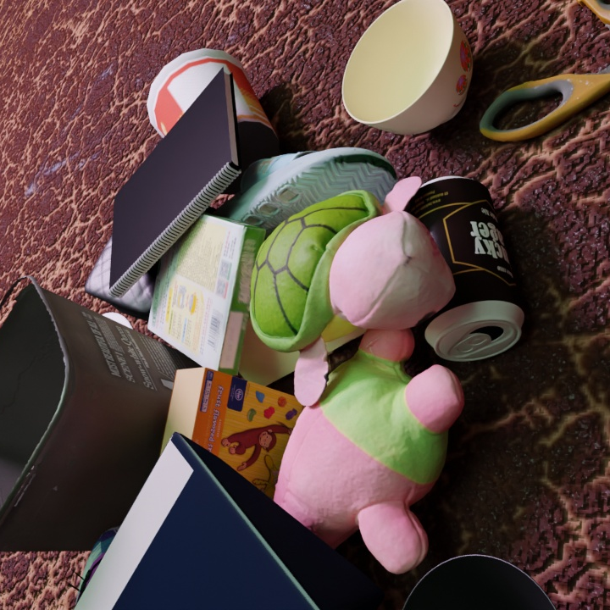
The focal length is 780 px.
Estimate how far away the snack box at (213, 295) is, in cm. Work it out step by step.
Opposite edges: (219, 217), (190, 359)
True span: about 13.6 cm
Apparent span = sqrt((219 - 190)^2 + (359 - 217)^2) = 145 px
Depth = focal length * true span / apparent span = 780 * 13.6 / 145 = 73.2 cm
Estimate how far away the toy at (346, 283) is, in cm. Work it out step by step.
Opposite edges: (258, 338), (428, 231)
True span: about 14.8 cm
Apparent span = sqrt((428 - 258)^2 + (338 - 231)^2) = 201 px
Depth = focal length * true span / apparent span = 780 * 14.8 / 201 = 57.4 cm
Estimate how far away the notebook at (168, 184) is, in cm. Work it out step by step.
Opposite edges: (227, 72), (114, 297)
True span: about 25.0 cm
Apparent span = sqrt((227 - 114)^2 + (297 - 72)^2) = 252 px
Depth = focal length * true span / apparent span = 780 * 25.0 / 252 = 77.4 cm
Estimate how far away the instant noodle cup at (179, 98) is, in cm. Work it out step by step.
Opposite edges: (184, 53), (243, 171)
True span: about 14.6 cm
Apparent span = sqrt((243 - 184)^2 + (171 - 53)^2) = 132 px
Depth = focal length * true span / apparent span = 780 * 14.6 / 132 = 86.3 cm
